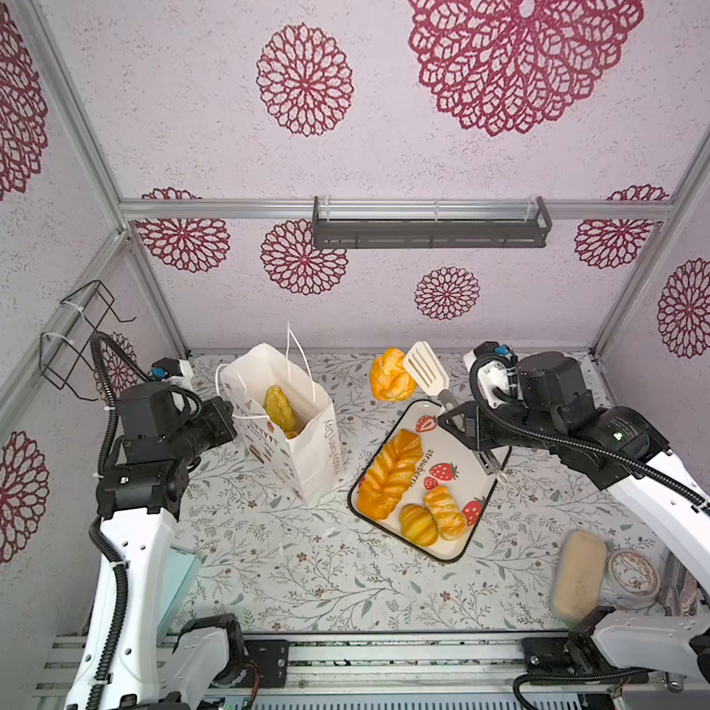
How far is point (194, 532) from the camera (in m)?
0.91
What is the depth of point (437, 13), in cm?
71.1
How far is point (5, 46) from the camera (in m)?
0.68
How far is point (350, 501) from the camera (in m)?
0.94
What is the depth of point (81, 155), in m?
0.84
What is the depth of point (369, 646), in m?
0.79
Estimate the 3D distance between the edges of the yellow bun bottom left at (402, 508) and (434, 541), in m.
0.09
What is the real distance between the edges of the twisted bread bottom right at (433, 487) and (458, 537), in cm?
11.2
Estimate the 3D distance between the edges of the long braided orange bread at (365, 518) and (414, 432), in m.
0.23
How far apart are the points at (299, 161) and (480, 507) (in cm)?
80.5
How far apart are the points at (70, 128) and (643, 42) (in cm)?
101.4
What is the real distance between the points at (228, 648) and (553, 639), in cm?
55.1
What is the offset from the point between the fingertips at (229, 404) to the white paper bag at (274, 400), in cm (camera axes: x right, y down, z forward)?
2.7, -0.5, 21.8
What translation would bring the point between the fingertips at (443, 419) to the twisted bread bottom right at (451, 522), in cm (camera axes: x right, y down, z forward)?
4.7, 21.9, 19.2
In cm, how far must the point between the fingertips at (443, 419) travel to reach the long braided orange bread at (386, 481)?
31.5
